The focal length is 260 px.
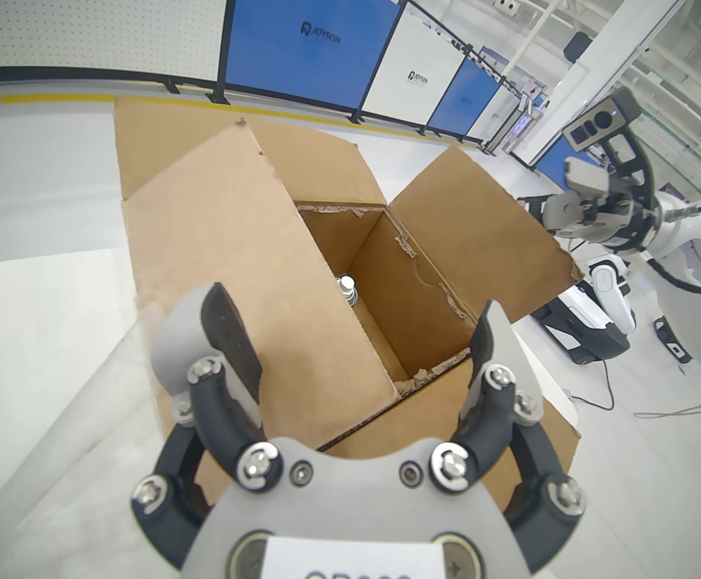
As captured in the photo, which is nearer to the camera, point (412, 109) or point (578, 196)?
point (578, 196)

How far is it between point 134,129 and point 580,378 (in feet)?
8.119

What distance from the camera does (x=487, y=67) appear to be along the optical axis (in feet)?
10.778

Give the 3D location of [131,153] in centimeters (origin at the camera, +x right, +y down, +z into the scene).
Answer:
(-20.1, -12.1, 22.0)

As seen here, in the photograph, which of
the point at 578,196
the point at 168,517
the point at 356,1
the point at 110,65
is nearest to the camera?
the point at 168,517

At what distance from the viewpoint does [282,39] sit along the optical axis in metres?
1.812

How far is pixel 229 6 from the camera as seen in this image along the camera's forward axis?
4.868ft

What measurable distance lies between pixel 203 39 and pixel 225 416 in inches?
94.29

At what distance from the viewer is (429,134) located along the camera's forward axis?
381.4 cm

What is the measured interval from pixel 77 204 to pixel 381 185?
1.872 meters

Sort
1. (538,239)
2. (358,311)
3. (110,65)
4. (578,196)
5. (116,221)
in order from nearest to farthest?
(578,196)
(538,239)
(358,311)
(116,221)
(110,65)

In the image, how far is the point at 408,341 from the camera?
41.3cm

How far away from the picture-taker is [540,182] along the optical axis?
5419 millimetres

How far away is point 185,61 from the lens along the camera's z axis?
158.4 cm

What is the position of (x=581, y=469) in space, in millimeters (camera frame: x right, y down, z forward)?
(1169, 935, 1256)

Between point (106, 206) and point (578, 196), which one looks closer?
point (578, 196)

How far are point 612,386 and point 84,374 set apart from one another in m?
2.819

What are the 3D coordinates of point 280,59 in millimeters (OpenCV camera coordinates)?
(-586, -1764, 1917)

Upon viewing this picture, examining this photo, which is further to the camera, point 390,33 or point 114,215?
point 390,33

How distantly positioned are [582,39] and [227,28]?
6380mm

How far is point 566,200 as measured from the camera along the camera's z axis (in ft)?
0.830

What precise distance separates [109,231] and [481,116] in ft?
16.881

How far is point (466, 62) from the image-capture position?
3.028 meters
